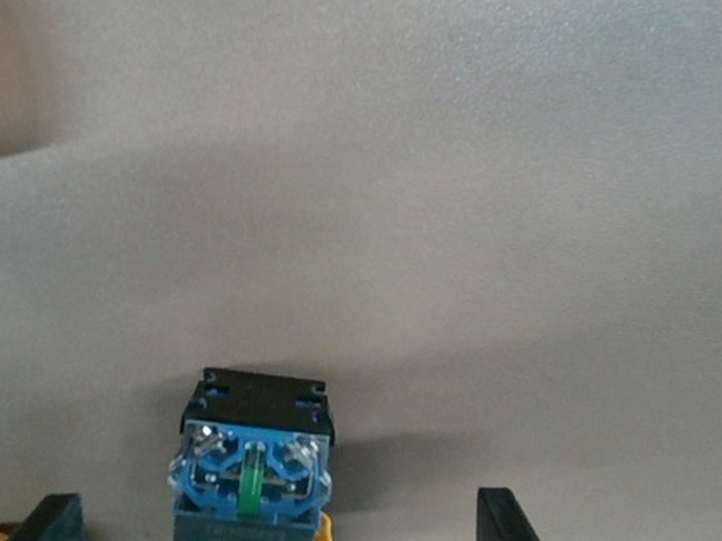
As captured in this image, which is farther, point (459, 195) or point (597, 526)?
point (597, 526)

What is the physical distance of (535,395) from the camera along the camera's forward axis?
0.596 ft

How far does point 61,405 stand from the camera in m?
0.17

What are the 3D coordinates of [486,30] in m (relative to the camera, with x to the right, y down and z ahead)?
(0.029, -0.056, 0.155)

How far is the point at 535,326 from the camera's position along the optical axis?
17.6cm

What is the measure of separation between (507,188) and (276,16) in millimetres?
69

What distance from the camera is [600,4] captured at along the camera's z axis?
0.16 meters

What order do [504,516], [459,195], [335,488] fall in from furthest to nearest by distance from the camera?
[335,488]
[459,195]
[504,516]

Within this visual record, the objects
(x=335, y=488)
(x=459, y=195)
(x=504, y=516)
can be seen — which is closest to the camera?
(x=504, y=516)

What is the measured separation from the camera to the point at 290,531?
0.509 feet

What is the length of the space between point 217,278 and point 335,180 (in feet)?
0.12

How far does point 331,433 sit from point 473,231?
6.0 cm

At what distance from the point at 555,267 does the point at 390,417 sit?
58mm

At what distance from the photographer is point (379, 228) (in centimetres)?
16.6

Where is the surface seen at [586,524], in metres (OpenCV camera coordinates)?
(0.064, 0.072, 0.194)

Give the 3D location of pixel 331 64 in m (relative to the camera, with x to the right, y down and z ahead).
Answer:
(-0.007, -0.048, 0.154)

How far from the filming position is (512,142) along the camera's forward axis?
0.534ft

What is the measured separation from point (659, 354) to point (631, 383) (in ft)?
0.04

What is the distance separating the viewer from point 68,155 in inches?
6.07

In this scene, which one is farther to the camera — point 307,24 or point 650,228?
point 650,228

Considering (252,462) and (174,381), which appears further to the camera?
(174,381)

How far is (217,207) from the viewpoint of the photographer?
0.527ft

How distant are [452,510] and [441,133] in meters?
0.10
